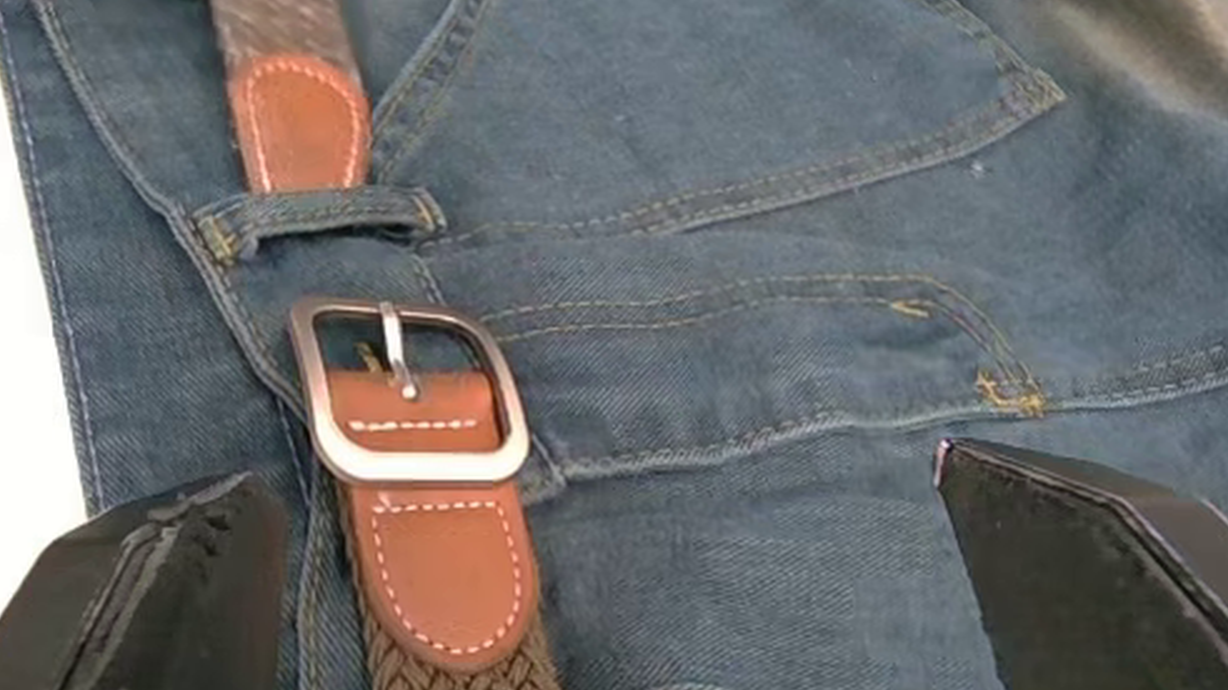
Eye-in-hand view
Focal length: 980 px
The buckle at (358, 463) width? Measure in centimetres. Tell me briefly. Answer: From the image, the width of the buckle at (358, 463) is estimated at 3.3 cm.
